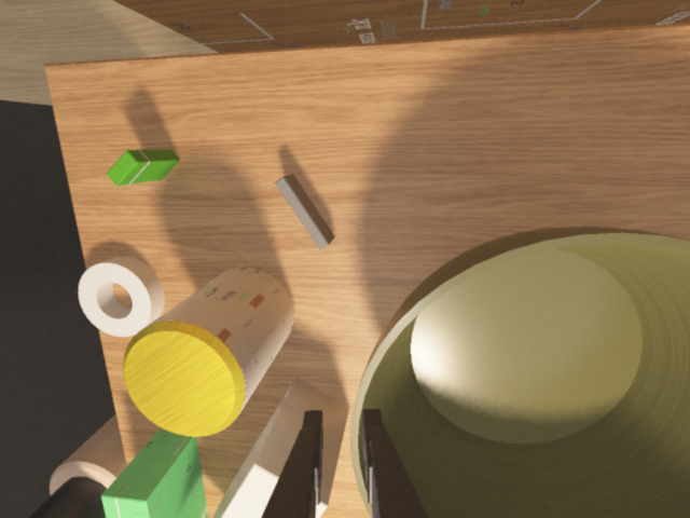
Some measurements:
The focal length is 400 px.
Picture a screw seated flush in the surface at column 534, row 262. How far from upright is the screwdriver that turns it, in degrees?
0
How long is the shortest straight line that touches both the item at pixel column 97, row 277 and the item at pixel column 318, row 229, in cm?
14
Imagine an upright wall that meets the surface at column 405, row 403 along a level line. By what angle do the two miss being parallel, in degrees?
21
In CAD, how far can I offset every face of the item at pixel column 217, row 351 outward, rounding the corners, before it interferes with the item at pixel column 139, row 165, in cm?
8
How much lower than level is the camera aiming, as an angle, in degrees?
72
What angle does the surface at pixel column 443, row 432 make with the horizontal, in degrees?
67
